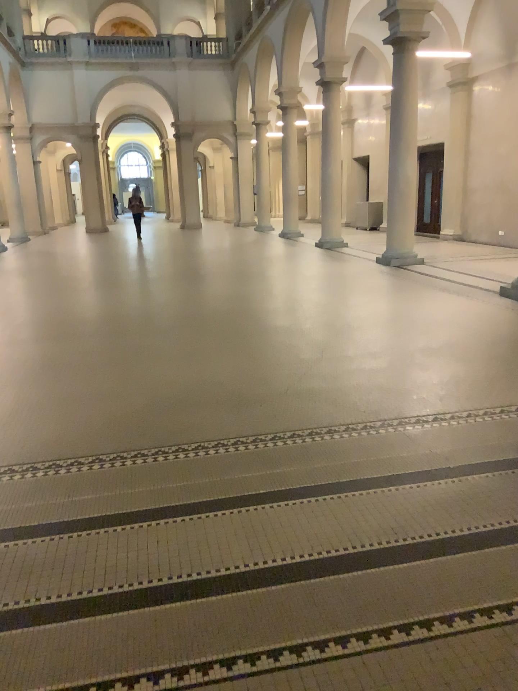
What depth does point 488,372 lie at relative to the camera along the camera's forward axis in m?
4.68

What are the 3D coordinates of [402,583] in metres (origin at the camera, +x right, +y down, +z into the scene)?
(0.57, 0.97, 2.27)

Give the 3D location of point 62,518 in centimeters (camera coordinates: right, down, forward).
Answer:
(-96, 89, 282)

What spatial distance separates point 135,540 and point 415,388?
258cm

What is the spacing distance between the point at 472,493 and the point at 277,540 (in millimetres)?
1043

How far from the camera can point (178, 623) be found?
210 cm

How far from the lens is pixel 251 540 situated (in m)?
2.59

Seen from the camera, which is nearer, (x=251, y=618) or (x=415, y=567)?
(x=251, y=618)

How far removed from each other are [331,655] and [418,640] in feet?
1.02

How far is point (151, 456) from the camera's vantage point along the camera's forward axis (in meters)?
3.47

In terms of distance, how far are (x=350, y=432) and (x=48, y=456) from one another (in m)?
1.90

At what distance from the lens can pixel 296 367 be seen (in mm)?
4969

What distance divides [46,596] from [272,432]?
1806 millimetres

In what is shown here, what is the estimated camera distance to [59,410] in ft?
13.8

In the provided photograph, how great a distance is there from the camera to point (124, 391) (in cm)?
453

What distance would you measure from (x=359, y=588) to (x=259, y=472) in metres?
1.07

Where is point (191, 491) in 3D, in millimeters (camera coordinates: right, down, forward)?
(-351, 811, 3033)

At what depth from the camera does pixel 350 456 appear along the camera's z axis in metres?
3.37

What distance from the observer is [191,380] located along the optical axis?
4730 millimetres
